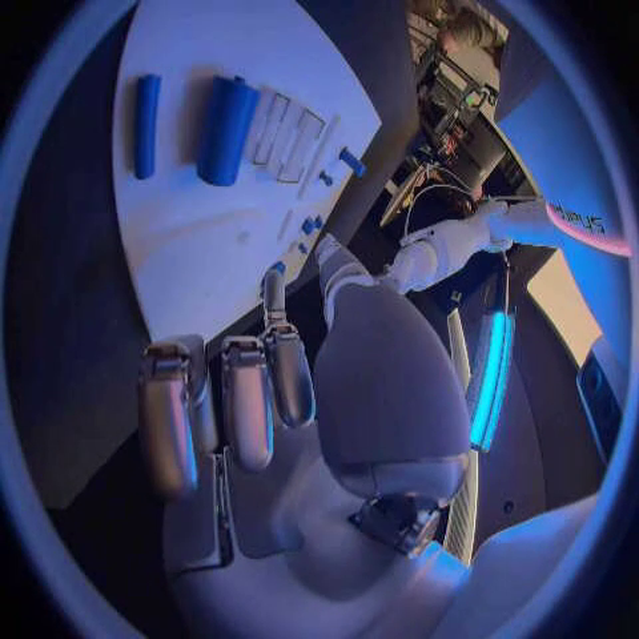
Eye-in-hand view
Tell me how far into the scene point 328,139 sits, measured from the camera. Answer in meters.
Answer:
About 0.192 m from the camera.
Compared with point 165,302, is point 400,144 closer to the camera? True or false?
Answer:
False
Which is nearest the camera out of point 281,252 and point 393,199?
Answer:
I'd say point 281,252.
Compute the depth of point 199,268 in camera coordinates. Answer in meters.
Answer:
I'd say 0.173 m.
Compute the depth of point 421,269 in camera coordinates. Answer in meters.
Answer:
0.337 m or so.
